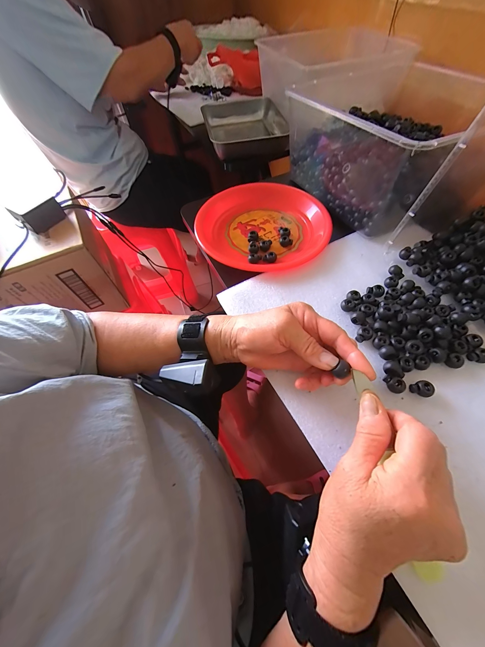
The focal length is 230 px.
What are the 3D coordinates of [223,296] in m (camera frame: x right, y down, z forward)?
(-0.028, -0.039, 0.343)

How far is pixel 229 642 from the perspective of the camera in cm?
20.0

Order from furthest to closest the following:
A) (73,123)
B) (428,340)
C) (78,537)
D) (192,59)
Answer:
1. (192,59)
2. (73,123)
3. (428,340)
4. (78,537)

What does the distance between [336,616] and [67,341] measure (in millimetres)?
325

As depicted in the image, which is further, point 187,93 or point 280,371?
point 187,93

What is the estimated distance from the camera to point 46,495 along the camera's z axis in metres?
0.153

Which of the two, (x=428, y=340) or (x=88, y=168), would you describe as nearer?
(x=428, y=340)

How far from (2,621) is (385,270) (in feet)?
1.528

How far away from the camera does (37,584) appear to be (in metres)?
0.131

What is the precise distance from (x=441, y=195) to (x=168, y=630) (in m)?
0.589

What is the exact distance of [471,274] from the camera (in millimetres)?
313

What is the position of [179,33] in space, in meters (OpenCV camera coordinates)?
(-0.169, -0.778, 0.628)

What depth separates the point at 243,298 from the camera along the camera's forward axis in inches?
13.29

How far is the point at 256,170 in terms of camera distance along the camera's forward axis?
24.89 inches

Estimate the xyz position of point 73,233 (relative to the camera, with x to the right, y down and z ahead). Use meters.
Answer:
(-0.364, -0.193, 0.502)

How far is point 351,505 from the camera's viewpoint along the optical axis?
0.162m

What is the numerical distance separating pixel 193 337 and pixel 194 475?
0.154 m

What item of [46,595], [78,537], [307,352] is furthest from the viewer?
[307,352]

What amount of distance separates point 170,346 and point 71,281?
1.314 feet

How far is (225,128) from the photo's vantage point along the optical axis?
0.694 metres

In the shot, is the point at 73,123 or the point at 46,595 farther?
the point at 73,123

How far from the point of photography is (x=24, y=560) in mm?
131

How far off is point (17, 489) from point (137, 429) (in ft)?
0.305
